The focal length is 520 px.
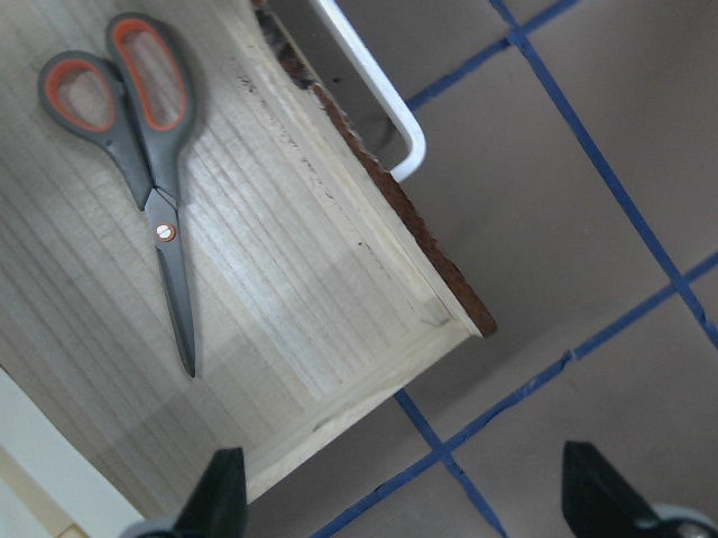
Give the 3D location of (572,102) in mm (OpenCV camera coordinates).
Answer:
(168, -133, 415)

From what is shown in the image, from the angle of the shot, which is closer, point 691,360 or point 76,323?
point 76,323

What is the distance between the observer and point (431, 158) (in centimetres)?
41.4

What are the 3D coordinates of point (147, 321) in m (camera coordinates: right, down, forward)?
(-0.119, 0.029, 0.291)

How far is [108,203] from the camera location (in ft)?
0.95

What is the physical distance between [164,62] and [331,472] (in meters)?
0.32

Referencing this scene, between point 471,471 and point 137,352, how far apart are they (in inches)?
11.12

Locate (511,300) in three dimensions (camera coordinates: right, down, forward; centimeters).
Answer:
(12.1, 2.6, 42.2)

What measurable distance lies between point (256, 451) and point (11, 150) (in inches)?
8.42

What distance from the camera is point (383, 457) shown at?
0.42 meters

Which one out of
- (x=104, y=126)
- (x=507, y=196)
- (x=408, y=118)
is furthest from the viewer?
(x=507, y=196)

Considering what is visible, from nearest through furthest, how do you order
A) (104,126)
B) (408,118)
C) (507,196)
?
(408,118), (104,126), (507,196)

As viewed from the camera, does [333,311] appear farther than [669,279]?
No

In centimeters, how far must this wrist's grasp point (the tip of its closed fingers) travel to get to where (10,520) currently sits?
12.4

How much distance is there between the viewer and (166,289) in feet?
0.95

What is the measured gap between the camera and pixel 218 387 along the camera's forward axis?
294mm

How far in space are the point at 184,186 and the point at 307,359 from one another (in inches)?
4.73

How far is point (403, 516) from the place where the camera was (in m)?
0.43

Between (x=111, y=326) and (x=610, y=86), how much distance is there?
0.40 m

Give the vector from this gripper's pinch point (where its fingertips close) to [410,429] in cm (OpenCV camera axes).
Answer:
(2.8, 7.3, 26.5)

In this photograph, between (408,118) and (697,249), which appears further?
(697,249)

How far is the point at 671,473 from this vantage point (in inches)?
17.13

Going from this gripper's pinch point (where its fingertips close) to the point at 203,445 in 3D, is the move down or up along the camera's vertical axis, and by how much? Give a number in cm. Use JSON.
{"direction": "down", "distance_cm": 4.1}

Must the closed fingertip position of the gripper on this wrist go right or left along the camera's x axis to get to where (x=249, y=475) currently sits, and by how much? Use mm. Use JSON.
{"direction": "left", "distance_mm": 70}

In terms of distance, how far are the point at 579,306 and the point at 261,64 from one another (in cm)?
30.9

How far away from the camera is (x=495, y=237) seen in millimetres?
419

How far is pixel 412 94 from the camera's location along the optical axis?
0.41 m
